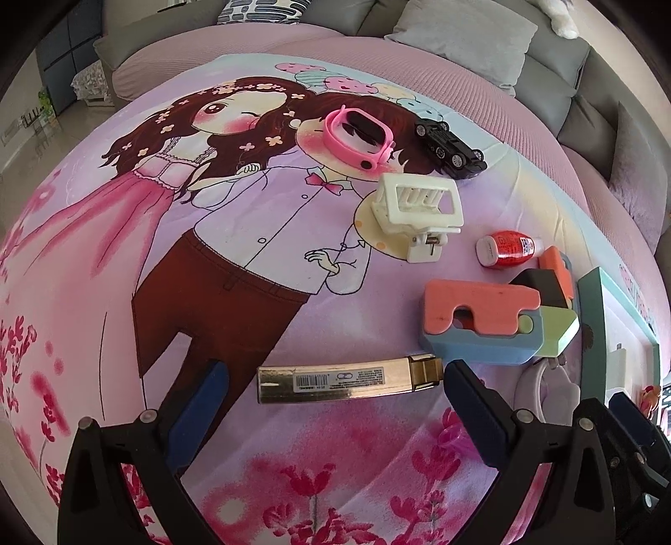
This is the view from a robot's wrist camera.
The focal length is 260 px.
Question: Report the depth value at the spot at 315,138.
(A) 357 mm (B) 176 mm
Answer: B

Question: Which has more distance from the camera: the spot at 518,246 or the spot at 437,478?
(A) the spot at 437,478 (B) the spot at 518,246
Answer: B

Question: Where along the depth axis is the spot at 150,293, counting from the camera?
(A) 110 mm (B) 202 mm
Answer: A

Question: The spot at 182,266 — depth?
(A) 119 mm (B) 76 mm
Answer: A

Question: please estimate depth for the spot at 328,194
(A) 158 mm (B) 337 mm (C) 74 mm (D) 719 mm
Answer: A

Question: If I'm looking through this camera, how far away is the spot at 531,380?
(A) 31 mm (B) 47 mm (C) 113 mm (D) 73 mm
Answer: C

